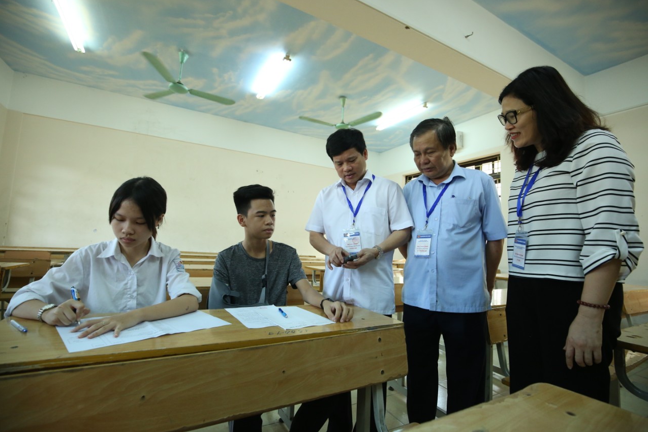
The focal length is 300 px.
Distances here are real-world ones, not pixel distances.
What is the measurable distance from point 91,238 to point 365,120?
17.3 feet

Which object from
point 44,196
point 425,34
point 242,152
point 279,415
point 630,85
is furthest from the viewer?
point 242,152

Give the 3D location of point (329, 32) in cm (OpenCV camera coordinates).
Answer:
(7, -227, 369)

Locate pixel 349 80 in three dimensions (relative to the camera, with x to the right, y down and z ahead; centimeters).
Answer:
(40, -215, 472)

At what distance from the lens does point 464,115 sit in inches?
233

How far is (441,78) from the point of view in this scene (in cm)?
459

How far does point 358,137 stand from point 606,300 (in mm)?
1052

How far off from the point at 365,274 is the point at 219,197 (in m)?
5.62

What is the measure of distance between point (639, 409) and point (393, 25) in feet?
10.4

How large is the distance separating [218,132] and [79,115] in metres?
2.38

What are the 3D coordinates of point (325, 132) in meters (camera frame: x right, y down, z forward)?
(0.03, -2.01, 7.19)

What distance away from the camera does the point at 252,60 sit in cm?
432

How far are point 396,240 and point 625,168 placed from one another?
0.77m

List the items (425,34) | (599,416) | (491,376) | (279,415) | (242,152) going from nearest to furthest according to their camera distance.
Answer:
(599,416), (491,376), (279,415), (425,34), (242,152)

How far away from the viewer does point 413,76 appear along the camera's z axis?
457cm

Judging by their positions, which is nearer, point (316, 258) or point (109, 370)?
point (109, 370)

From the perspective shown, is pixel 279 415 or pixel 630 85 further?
pixel 630 85

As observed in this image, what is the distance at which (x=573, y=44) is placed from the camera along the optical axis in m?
3.69

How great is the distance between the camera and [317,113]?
6017 mm

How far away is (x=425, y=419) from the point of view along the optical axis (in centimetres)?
131

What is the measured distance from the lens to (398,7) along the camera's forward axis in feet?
7.95

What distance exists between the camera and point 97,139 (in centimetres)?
542

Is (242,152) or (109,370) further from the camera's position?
(242,152)
